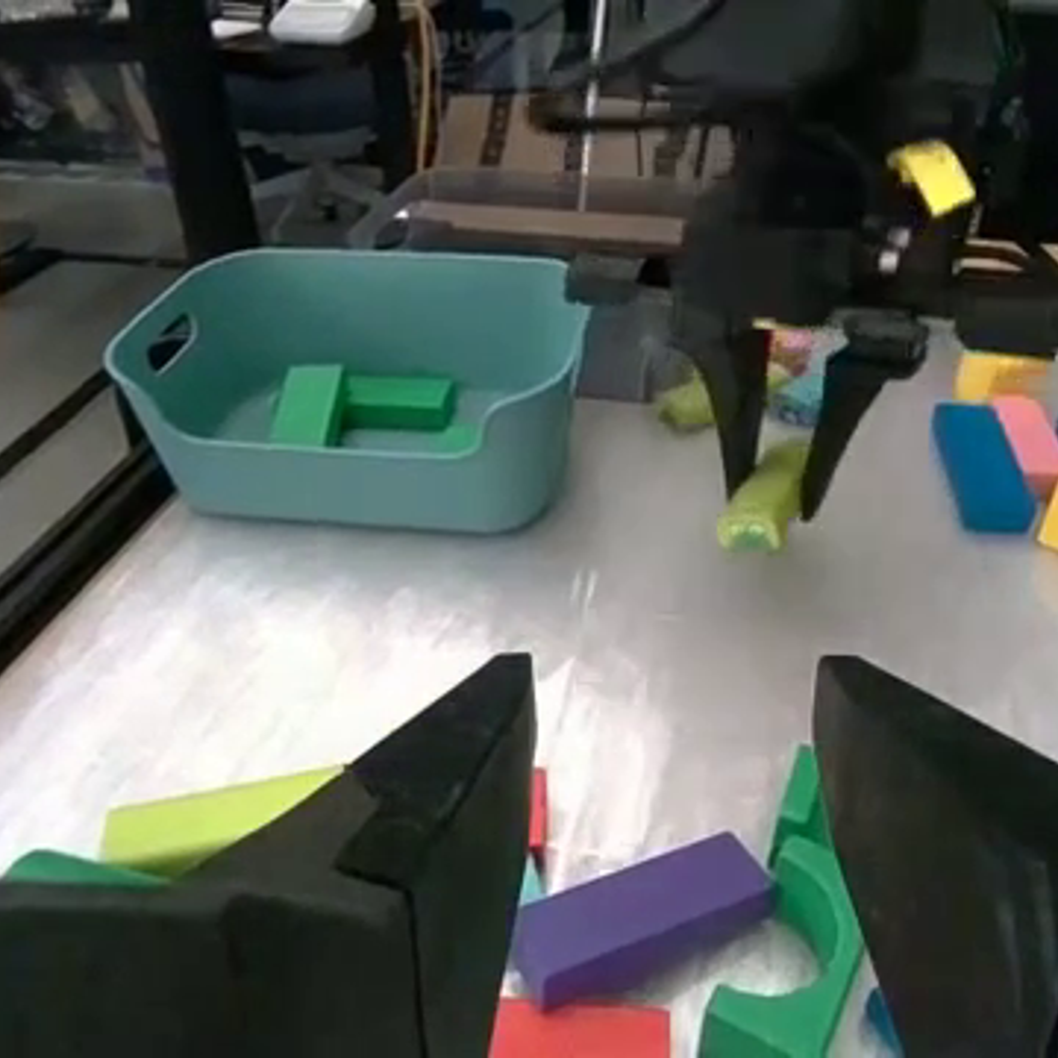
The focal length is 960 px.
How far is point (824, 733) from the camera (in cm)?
10.0
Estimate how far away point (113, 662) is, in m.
0.37
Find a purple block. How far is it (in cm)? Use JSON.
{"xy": [648, 915], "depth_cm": 26.1}
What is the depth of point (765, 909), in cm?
27.4
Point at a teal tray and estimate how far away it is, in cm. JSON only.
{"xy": [386, 312], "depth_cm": 50.0}
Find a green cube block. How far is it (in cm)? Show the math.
Location: (392, 401)
Opposite edges: (344, 400), (453, 404)
Size in pixels = √((453 - 344)² + (404 - 400)²) = 109 px
True size ≈ 5.6 cm
Depth = focal length · true size / size in pixels = 960 · 5.6 / 109 = 49.3 cm
